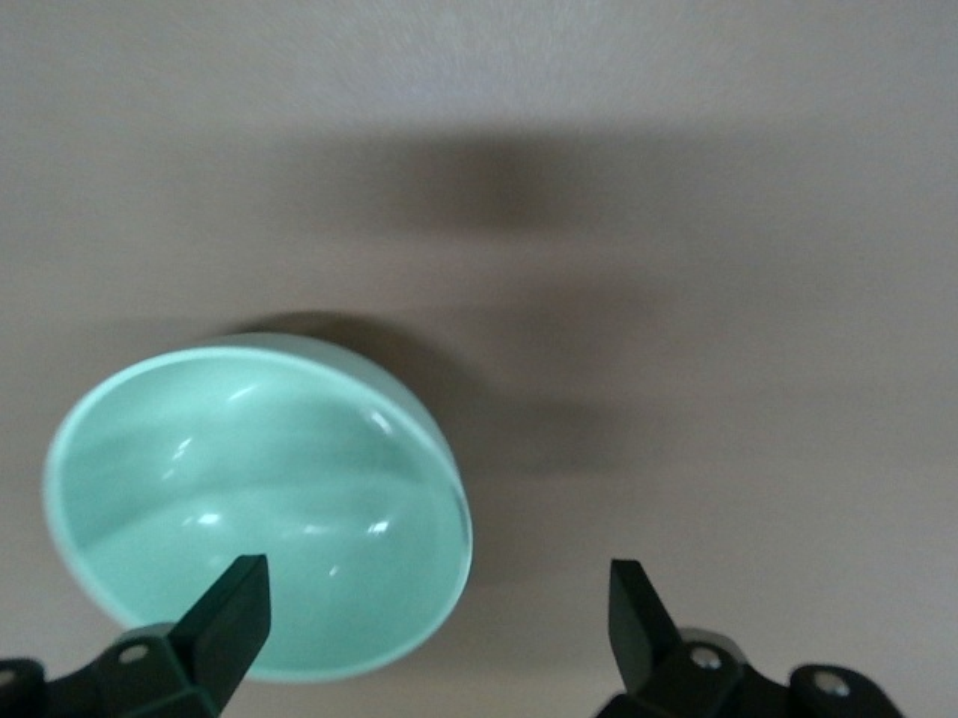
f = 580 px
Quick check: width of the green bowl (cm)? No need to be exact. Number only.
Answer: 13
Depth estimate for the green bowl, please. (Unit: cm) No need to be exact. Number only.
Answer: 22
